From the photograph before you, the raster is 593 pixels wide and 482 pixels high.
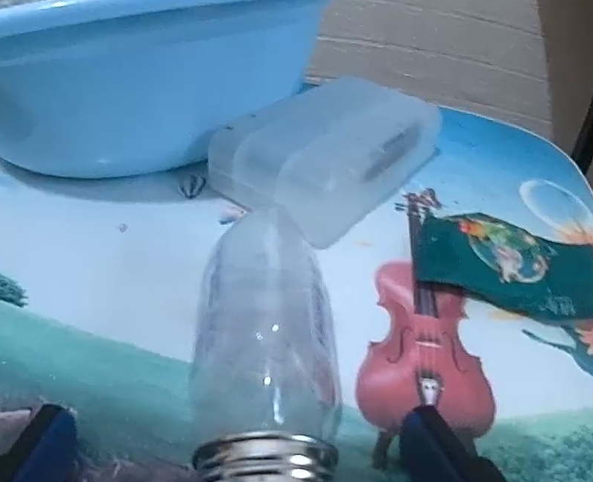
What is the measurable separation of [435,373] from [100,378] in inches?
4.07

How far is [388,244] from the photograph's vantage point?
0.598 ft

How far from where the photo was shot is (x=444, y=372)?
13.6 centimetres

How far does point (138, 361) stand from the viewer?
0.13 meters

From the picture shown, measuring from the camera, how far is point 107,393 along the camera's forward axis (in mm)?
119

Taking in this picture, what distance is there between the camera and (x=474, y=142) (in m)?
0.27

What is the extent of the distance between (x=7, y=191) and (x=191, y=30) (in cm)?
12.8

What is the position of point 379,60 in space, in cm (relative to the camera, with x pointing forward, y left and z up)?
(71.9, -14.4, 30.2)

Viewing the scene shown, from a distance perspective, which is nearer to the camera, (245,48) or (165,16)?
(165,16)

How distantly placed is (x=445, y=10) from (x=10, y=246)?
0.71 m

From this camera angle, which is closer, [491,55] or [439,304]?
[439,304]

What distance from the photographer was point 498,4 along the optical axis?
24.24 inches

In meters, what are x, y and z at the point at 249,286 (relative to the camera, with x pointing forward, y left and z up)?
(0.120, 0.012, -0.012)

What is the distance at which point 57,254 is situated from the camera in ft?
0.53

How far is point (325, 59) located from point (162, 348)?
69.2 cm

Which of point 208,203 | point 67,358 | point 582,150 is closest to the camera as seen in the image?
point 67,358

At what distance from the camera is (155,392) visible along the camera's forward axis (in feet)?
0.40

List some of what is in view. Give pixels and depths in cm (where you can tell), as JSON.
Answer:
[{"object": "green packet", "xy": [505, 265], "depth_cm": 16.5}, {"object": "frosted closed case", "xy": [326, 153], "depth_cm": 17.5}, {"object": "glass bottle", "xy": [267, 332]}, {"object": "blue basin", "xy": [125, 79], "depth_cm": 14.9}]
